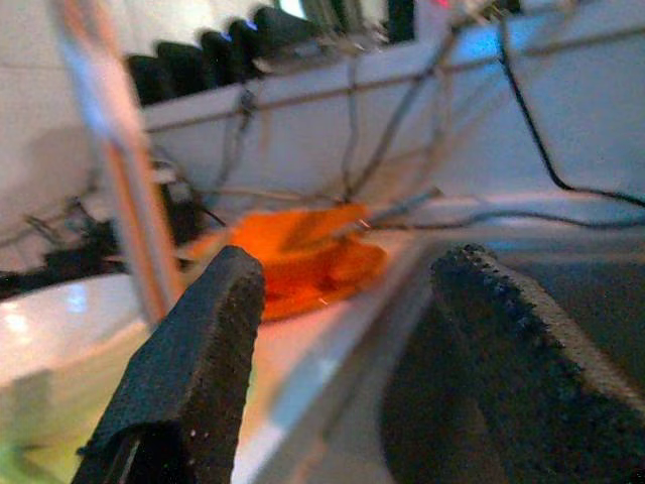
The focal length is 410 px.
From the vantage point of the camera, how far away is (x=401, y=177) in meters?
0.522

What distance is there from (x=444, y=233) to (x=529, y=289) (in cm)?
42.2

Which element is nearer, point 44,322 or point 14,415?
point 14,415

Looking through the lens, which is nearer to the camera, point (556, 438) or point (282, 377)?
point (556, 438)

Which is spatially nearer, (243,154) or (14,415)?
(14,415)

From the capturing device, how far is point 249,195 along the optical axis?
64.5 centimetres

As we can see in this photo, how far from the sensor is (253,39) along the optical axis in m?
0.610

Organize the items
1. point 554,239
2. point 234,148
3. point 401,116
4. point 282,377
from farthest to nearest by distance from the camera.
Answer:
point 234,148 → point 401,116 → point 554,239 → point 282,377

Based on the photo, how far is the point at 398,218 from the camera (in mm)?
529

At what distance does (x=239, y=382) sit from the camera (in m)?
0.075

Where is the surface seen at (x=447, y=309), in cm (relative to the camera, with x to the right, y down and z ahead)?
(3.0, 1.7, 9.6)

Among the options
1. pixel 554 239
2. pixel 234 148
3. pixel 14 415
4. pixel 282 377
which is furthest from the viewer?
pixel 234 148

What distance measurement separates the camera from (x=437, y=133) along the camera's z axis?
18.82 inches

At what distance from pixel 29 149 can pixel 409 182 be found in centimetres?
59.1

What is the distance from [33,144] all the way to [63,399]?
23.69 inches

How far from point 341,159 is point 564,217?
27.8cm

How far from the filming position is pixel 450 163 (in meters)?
0.487

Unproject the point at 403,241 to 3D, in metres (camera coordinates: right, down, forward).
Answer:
(0.097, 0.004, 0.481)

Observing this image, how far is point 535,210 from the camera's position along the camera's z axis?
1.473 feet

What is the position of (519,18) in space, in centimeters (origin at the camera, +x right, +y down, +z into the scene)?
(19.2, -21.3, 38.7)

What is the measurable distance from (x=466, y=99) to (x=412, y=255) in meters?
0.187

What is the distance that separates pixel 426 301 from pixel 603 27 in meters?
0.302

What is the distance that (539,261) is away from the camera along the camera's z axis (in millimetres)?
379
